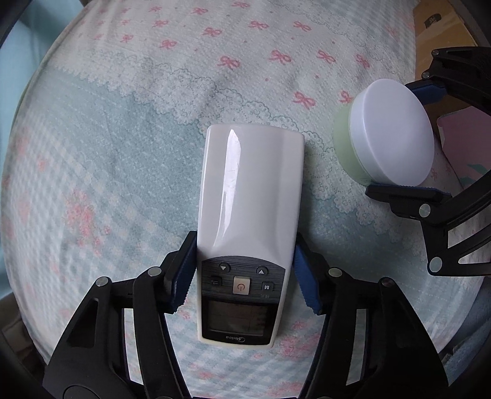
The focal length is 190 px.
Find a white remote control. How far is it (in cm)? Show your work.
Location: (248, 221)
Edges: (197, 232), (295, 241)
Apparent size = √((295 − 197)² + (241 − 232)²) = 98 px
Real size ≈ 5.6 cm
Distance from the camera = focal length × real size / apparent size = 190 × 5.6 / 98 = 10.9 cm
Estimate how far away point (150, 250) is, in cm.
11.6
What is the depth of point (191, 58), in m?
0.116
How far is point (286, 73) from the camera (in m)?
0.117
